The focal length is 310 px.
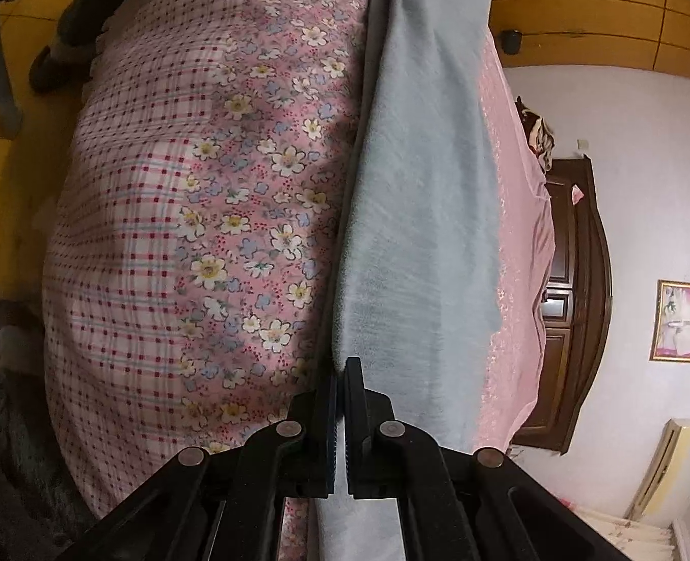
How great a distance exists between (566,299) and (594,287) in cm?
27.3

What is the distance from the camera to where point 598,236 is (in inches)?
74.22

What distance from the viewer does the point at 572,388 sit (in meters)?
1.919

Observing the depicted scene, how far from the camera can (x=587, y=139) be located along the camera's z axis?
1893 mm

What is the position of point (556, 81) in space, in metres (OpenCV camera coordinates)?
(2.013, -1.894, 2.006)

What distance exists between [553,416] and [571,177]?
1.965 m

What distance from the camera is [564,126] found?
2.020m

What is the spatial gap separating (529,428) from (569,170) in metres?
2.159

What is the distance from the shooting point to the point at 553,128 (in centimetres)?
208.7

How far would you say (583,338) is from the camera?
1916 mm

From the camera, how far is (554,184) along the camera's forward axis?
6.827ft

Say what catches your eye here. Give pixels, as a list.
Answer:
- pants (419,209)

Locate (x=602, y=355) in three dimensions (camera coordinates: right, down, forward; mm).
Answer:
(2026, 579, 1796)

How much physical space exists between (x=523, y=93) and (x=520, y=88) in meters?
0.060

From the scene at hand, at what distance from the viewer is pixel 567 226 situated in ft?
6.608
